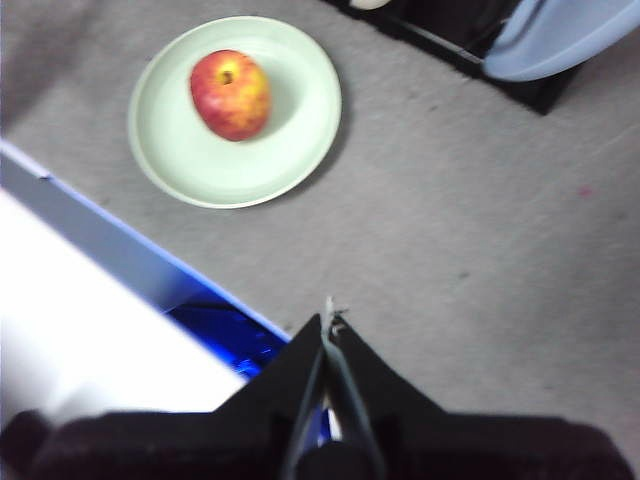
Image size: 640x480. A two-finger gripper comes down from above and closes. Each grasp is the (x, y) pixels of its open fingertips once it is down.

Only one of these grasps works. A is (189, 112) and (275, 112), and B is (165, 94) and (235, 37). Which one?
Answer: A

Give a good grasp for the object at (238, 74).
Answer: [[189, 121], [278, 79]]

